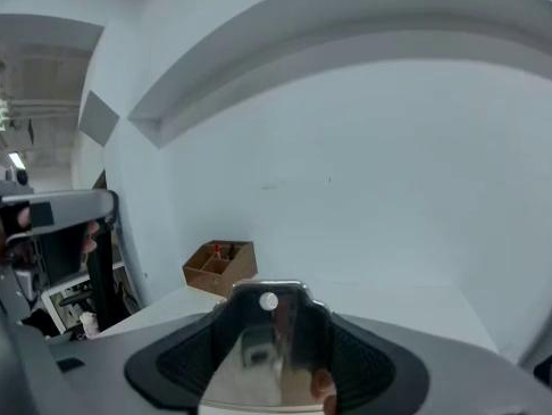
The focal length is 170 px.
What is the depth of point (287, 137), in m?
0.424
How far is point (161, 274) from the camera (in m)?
0.731
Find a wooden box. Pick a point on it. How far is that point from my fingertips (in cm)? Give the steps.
Where the fingertips would meet: pixel (259, 312), depth ≈ 10.7 cm
Wooden box: pixel (207, 272), depth ≈ 46.9 cm
Forward = object depth - fingertip depth = 46.9 - 10.7 = 36.2 cm
Right of the fingertips ≈ -17.5 cm
Down from the fingertips ≈ 6.2 cm
Straight-line distance = sqrt(forward^2 + right^2 + down^2) = sqrt(36.2^2 + (-17.5)^2 + 6.2^2) = 40.7 cm
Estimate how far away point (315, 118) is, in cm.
37.9
